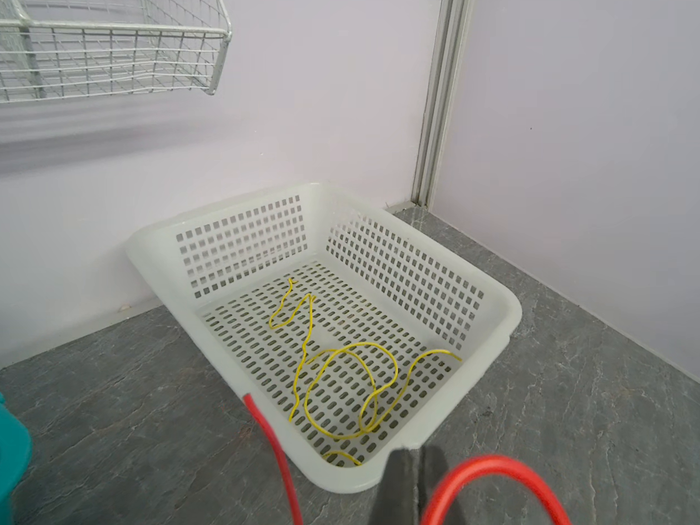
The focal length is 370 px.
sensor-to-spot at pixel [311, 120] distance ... 555 millimetres
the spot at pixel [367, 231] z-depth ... 507 millimetres
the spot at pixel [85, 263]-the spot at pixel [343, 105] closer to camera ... the spot at pixel [85, 263]
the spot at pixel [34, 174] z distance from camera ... 405 millimetres
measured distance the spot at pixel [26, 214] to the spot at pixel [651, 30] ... 712 millimetres
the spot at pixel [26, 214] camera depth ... 416 millimetres
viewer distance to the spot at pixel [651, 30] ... 405 millimetres
